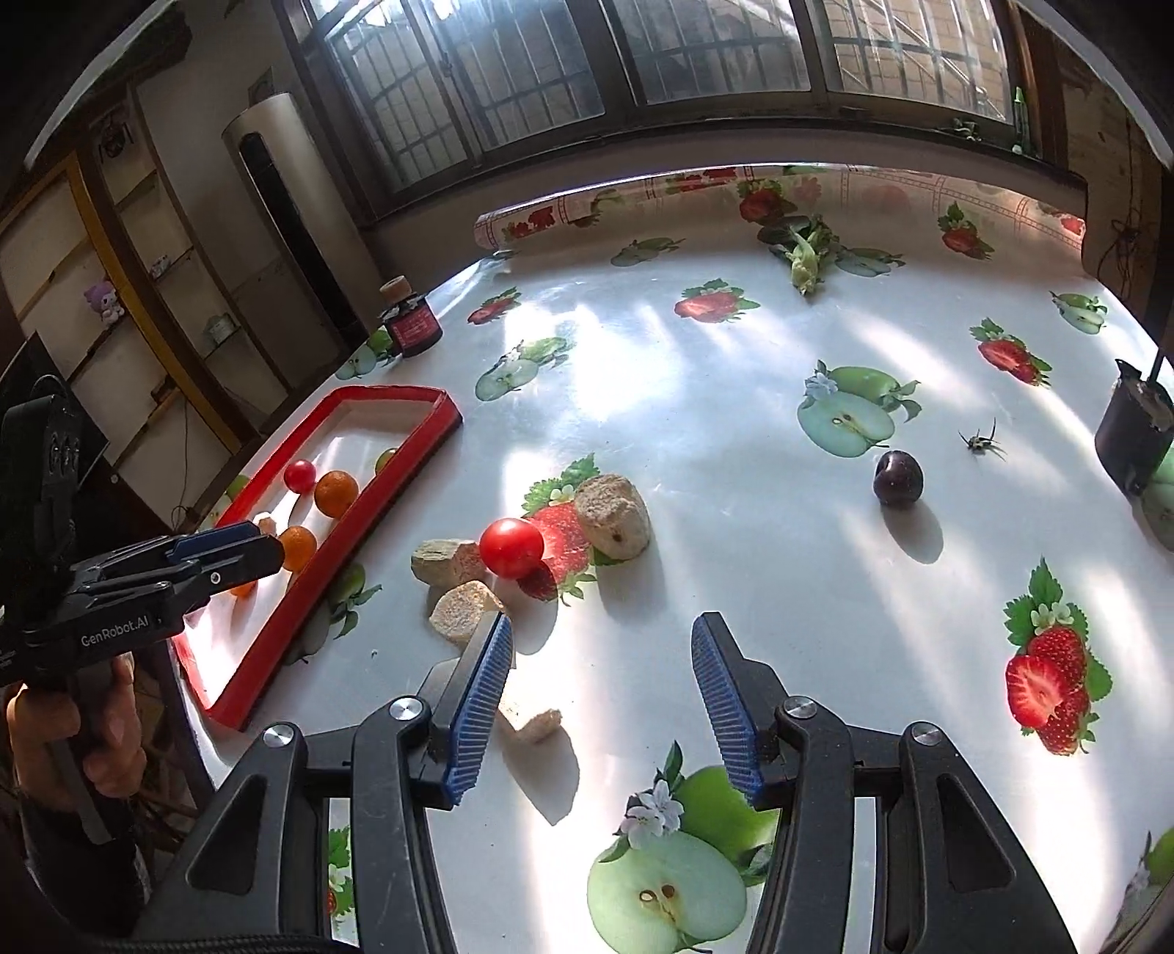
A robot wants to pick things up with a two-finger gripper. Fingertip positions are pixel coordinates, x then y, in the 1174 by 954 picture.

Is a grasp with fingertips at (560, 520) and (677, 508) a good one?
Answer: Yes

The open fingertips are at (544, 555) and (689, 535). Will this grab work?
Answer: No

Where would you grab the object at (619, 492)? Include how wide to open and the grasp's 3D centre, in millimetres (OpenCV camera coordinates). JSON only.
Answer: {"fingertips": [[566, 545], [666, 503]], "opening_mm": 55, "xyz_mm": [9, 10, 228]}

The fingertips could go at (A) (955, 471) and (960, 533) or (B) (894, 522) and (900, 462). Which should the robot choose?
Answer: B

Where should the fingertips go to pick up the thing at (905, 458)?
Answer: [[854, 474], [937, 506]]

